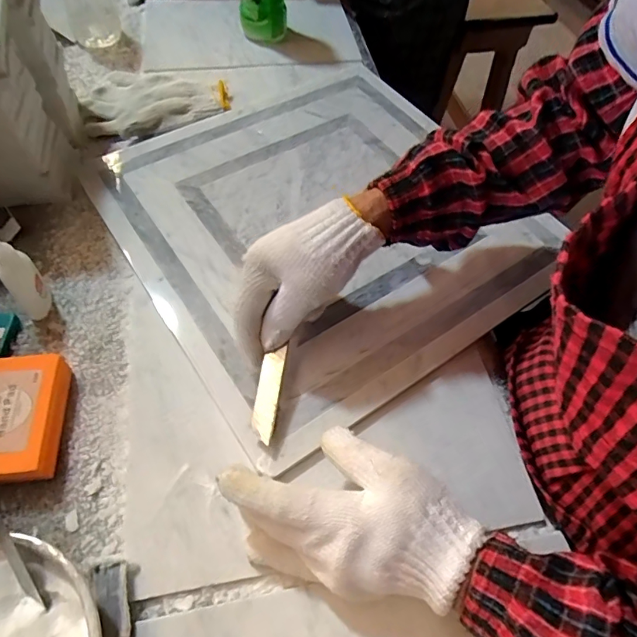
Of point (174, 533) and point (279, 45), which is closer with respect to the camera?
point (174, 533)

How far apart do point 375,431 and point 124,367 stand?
0.222m

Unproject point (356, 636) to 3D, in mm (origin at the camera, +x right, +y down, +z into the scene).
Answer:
(25, 206, 302)

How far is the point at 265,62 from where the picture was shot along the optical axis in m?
0.637

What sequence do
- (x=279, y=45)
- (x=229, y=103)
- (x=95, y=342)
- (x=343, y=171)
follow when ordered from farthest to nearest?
1. (x=279, y=45)
2. (x=229, y=103)
3. (x=343, y=171)
4. (x=95, y=342)

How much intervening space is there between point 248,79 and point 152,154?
18.7 cm

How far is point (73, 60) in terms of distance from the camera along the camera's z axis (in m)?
0.652

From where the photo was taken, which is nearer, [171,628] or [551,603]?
[551,603]

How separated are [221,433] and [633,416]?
274 mm

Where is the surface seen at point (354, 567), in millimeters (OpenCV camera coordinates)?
(21, 147, 275)

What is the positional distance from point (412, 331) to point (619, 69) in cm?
23.2

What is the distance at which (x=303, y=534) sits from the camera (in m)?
0.285

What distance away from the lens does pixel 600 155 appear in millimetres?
326

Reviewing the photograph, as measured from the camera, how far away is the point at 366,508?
10.95 inches

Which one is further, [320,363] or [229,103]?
[229,103]

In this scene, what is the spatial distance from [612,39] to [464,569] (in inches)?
13.09

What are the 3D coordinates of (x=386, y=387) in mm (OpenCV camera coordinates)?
(57, 57, 385)

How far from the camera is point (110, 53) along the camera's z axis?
0.660 meters

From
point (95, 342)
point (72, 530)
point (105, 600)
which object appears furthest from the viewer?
point (95, 342)

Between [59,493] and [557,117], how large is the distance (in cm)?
45.5

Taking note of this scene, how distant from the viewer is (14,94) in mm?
408

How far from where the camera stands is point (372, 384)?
383 millimetres

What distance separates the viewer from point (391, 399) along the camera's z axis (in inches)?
15.10
